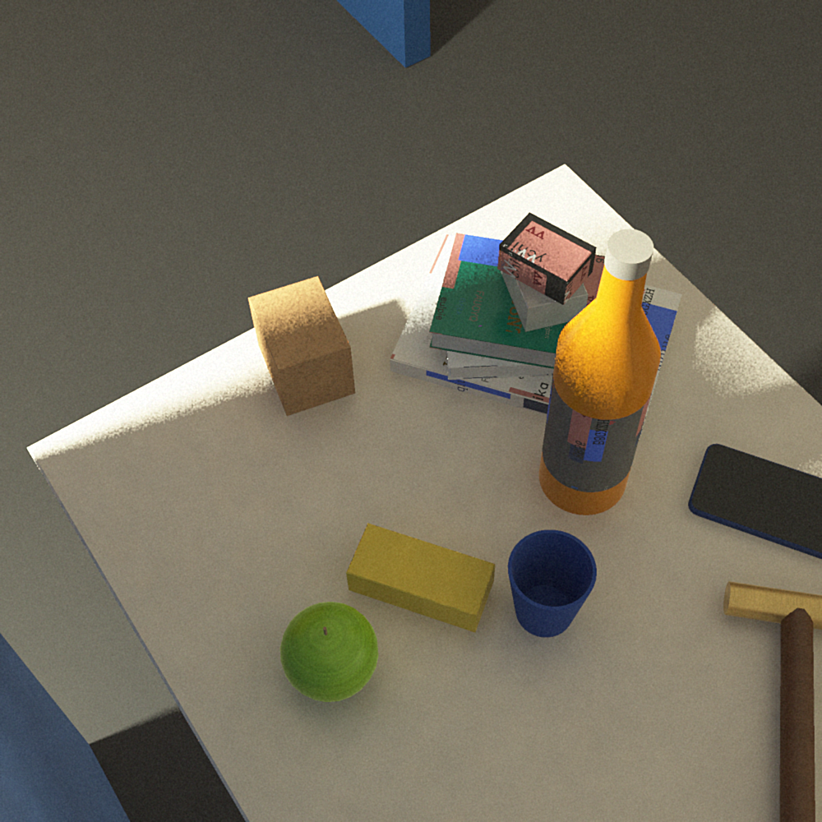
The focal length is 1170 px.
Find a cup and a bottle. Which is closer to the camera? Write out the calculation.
Cup: pixel (550, 580), depth: about 95.2 cm
Bottle: pixel (602, 385), depth: about 84.0 cm
Depths: 84.0 < 95.2
Closer to the camera: bottle
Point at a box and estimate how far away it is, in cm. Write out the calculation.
Pixel: (302, 345)
Opposite edges: (284, 287), (323, 403)
Span in the image = sqrt((323 - 284)^2 + (403 - 287)^2) = 122 px
Actual span: about 11.0 cm
Depth = focal length * actual span / span in the image = 1170 * 11.0 / 122 = 105.5 cm
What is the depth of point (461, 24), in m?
2.37
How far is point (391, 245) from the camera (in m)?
2.05
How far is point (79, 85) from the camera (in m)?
2.29
